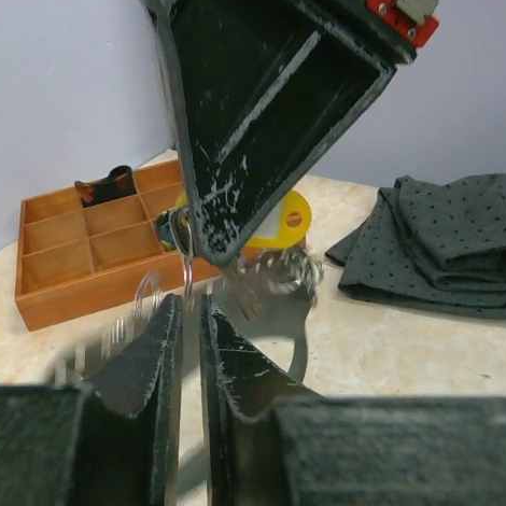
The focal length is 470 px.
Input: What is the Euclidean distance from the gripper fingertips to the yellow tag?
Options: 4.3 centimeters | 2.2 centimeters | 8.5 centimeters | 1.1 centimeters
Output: 4.3 centimeters
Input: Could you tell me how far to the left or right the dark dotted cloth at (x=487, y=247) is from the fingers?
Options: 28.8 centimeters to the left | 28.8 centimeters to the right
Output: 28.8 centimeters to the right
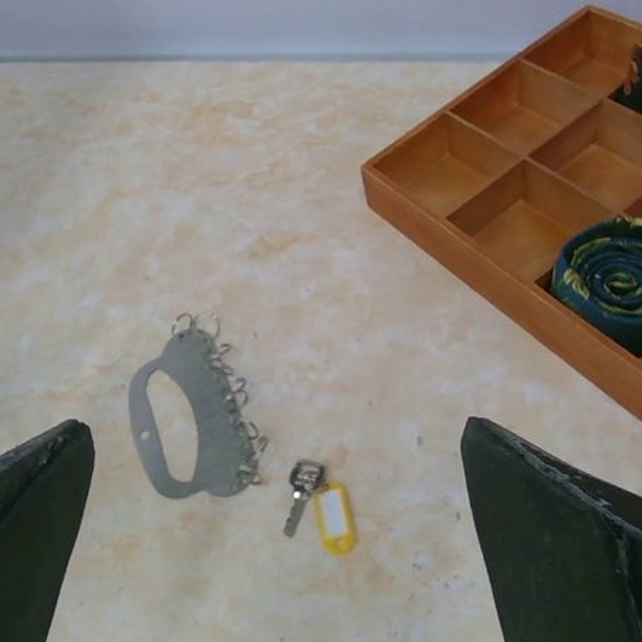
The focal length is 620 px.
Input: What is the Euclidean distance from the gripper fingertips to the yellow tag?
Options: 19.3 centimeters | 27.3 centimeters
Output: 27.3 centimeters
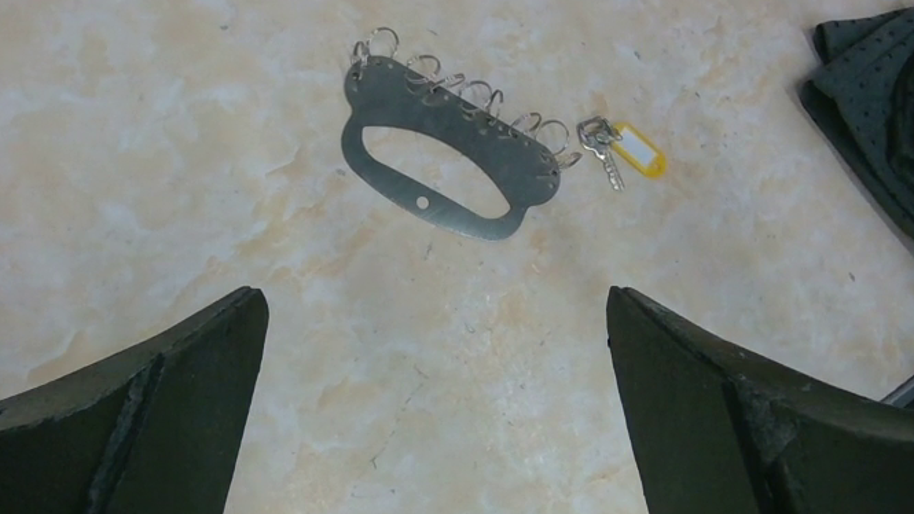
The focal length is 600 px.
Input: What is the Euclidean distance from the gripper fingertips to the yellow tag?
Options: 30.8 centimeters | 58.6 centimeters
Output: 30.8 centimeters
